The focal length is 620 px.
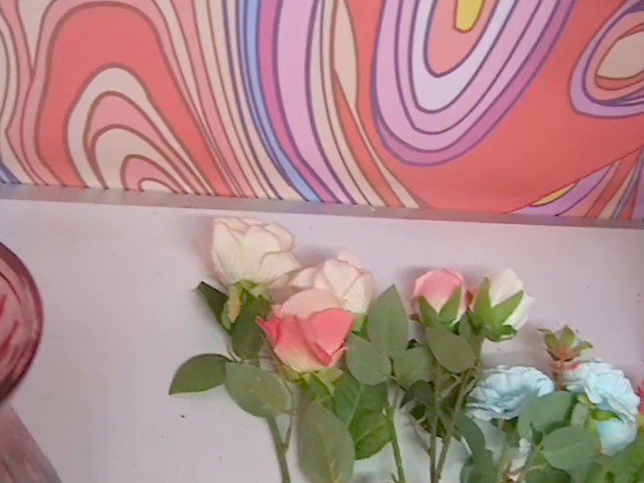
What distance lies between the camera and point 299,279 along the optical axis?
1.652 feet

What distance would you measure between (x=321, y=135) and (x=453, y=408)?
11.24 inches

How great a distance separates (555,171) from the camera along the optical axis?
28.59 inches

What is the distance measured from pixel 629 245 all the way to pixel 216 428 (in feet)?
1.820

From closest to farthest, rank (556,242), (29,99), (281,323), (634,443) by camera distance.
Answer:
1. (281,323)
2. (634,443)
3. (29,99)
4. (556,242)

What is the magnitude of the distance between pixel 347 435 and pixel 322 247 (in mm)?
220

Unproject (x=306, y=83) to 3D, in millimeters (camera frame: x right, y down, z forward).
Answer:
(-14, -132, 587)

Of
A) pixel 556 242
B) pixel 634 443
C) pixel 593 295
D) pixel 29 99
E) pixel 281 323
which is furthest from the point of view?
pixel 556 242

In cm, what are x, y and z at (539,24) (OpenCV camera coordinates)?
(20.4, -18.6, 60.4)

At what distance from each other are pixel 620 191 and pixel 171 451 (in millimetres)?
619

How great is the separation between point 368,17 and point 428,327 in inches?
10.12

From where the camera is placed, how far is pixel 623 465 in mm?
480

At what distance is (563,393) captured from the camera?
48.0cm

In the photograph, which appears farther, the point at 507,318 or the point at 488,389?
the point at 507,318

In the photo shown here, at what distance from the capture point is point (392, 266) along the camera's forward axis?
613 millimetres

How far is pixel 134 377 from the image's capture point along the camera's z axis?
45.4 centimetres

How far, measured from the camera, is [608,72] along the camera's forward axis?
657 mm

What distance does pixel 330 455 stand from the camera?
42.0 cm

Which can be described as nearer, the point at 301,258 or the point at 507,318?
the point at 507,318

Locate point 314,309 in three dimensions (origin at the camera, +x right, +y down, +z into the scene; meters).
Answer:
(-0.005, 0.051, 0.473)

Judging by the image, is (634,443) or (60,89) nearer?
(634,443)

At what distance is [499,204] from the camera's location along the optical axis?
0.738 meters

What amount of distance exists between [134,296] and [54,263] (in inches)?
2.80
